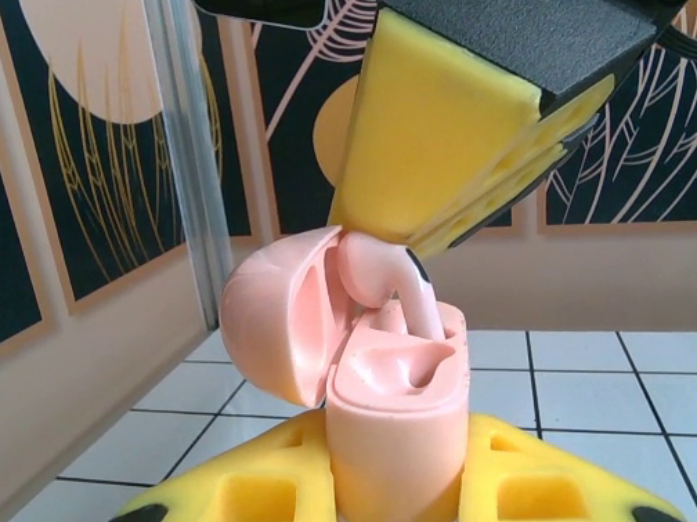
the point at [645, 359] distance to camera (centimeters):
54.5
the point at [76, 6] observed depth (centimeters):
56.4
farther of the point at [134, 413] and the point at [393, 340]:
point at [134, 413]
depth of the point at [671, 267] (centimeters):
63.6
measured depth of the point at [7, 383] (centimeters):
48.5
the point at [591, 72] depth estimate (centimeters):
9.1
